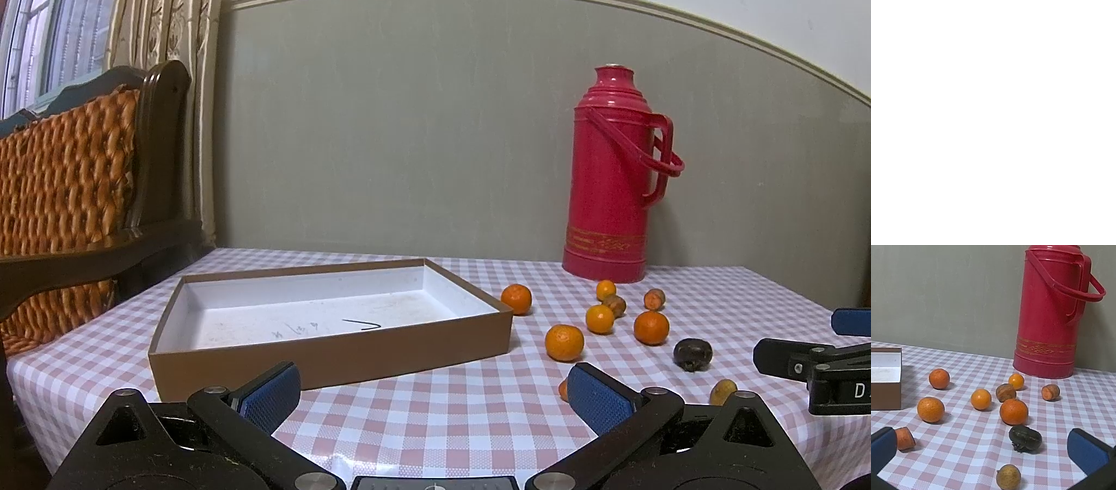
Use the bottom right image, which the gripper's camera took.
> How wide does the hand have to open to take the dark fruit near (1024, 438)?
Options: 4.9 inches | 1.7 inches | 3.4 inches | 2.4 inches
1.7 inches
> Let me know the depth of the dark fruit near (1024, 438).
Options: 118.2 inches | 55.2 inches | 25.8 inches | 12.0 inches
12.0 inches
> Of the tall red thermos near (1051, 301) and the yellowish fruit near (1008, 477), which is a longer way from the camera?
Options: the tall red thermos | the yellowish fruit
the tall red thermos
